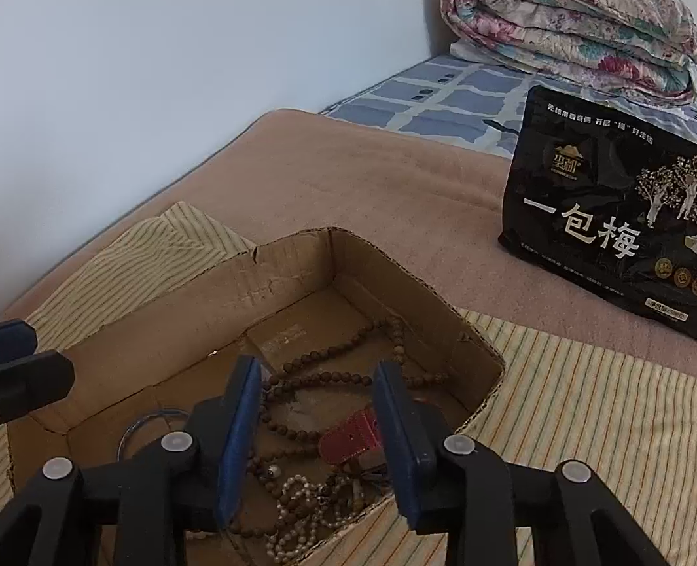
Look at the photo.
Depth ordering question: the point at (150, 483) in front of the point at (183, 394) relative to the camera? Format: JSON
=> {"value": true}
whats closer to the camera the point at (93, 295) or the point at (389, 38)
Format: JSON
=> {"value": "point at (93, 295)"}
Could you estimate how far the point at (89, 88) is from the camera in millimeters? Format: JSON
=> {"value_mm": 335}
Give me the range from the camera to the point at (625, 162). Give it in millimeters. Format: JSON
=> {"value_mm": 258}
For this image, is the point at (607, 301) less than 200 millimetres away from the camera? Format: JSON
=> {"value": false}
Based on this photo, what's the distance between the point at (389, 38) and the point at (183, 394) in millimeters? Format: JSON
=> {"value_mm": 860}
